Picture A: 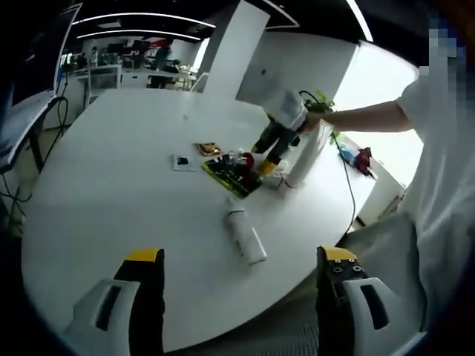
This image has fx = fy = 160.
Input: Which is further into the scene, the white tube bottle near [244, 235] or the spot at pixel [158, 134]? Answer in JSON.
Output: {"answer": "spot at pixel [158, 134]"}
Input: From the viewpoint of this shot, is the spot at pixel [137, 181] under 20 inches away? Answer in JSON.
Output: {"answer": true}
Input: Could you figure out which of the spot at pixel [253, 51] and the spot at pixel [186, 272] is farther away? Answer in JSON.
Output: {"answer": "spot at pixel [253, 51]"}
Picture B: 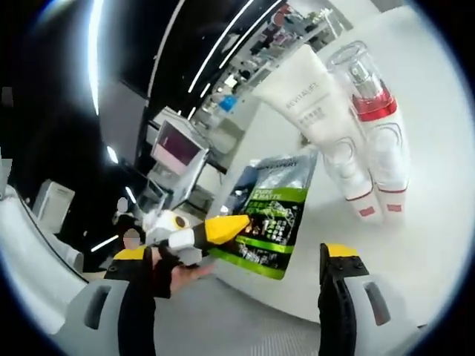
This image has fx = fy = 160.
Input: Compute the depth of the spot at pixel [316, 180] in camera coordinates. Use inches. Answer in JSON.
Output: {"answer_in": 10.1}
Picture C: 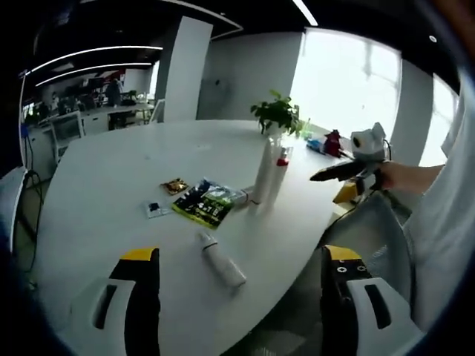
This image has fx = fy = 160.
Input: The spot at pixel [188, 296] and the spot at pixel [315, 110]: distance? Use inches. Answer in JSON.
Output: {"answer_in": 107.2}
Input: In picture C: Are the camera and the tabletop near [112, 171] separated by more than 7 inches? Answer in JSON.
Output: {"answer": true}
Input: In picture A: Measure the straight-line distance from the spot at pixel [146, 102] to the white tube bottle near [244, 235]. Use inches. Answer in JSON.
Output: {"answer_in": 28.0}
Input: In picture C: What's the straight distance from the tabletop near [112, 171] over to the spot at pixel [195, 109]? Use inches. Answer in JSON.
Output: {"answer_in": 116.1}
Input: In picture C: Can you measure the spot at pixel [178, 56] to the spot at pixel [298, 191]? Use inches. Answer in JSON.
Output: {"answer_in": 117.6}
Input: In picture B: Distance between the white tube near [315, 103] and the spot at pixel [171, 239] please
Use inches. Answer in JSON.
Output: {"answer_in": 8.0}
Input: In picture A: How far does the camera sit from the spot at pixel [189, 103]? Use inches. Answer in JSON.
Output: {"answer_in": 28.0}
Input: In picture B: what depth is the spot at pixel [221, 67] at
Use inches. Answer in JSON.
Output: {"answer_in": 162.7}
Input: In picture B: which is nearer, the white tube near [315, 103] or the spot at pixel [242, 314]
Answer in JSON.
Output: {"answer": "white tube near [315, 103]"}
